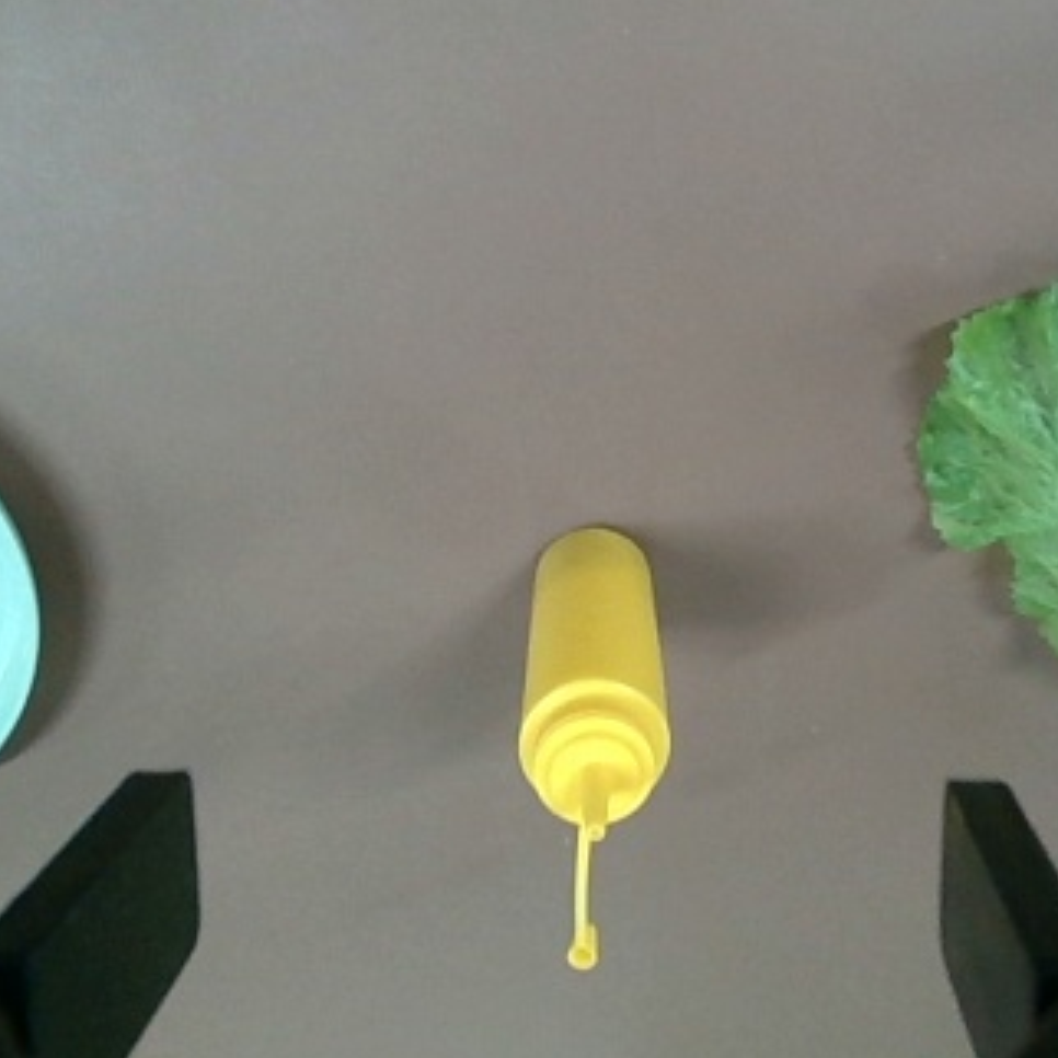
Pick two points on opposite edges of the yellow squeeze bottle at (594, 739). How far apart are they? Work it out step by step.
Actual span: about 16.1 cm
Edges: (594, 530), (594, 964)
Span in pixels = 964 - 530 = 434 px
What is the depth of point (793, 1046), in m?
0.60
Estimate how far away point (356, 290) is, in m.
0.50
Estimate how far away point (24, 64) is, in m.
0.47
